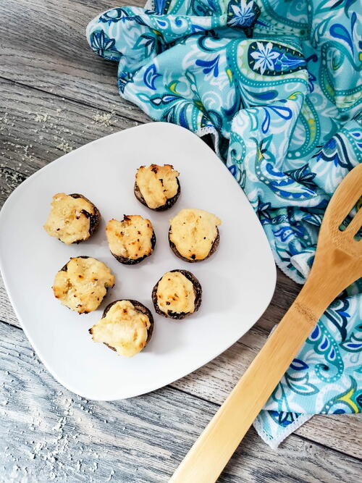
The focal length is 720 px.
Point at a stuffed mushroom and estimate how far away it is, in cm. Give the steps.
Pixel: (124, 327)
Endpoints: (92, 337), (153, 318)
Span in the image = sqrt((153 - 92)^2 + (337 - 318)^2) = 64 px
Actual span ≈ 5.5 cm
Depth = focal length * actual span / span in the image = 720 * 5.5 / 64 = 61.9 cm
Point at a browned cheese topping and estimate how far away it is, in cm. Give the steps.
Pixel: (82, 284)
Endpoints: (59, 298), (108, 269)
Span in the image = sqrt((108 - 59)^2 + (298 - 269)^2) = 57 px
Actual span ≈ 5.2 cm
Depth = focal length * actual span / span in the image = 720 * 5.2 / 57 = 65.7 cm
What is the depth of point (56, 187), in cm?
68.6
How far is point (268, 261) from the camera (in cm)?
68.4
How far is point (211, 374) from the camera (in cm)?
68.3
